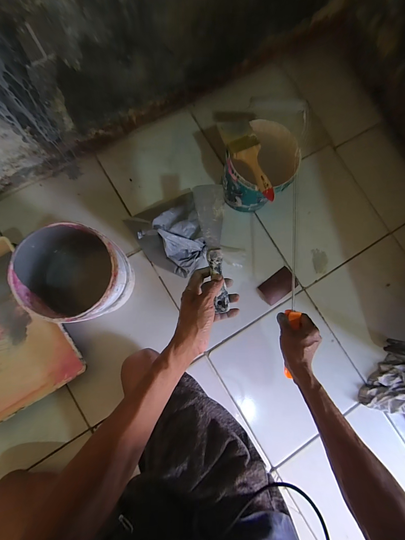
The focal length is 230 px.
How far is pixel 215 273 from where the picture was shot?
365mm

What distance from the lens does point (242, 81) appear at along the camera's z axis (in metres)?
0.716

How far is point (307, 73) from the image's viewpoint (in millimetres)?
738

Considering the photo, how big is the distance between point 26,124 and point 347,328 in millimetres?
933

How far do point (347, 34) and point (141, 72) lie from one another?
639mm

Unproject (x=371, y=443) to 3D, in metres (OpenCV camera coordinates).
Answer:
(0.445, 0.457, 0.614)

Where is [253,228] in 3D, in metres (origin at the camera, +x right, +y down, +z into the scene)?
(0.145, -0.120, 0.667)

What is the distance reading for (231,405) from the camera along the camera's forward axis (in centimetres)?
59.5

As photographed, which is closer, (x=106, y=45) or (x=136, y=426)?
(x=136, y=426)

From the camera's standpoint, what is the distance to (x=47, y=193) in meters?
0.636

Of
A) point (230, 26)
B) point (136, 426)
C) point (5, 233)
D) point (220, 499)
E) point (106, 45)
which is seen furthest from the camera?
point (5, 233)

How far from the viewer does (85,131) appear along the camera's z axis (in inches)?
23.22

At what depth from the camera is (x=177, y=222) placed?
1.810 feet

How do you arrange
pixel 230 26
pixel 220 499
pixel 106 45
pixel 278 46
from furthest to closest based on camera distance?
pixel 278 46 > pixel 230 26 > pixel 106 45 > pixel 220 499

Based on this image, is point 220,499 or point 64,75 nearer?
point 220,499

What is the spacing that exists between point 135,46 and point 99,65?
0.084 meters

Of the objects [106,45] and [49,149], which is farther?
[49,149]

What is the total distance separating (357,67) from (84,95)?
81.3 centimetres

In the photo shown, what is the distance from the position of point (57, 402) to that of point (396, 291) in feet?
3.105

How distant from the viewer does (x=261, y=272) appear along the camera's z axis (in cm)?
64.9

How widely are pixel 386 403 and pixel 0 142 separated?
1.127 metres

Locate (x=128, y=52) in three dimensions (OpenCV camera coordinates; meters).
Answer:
(-0.154, -0.451, 0.484)

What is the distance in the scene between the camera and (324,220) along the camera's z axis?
2.251 ft
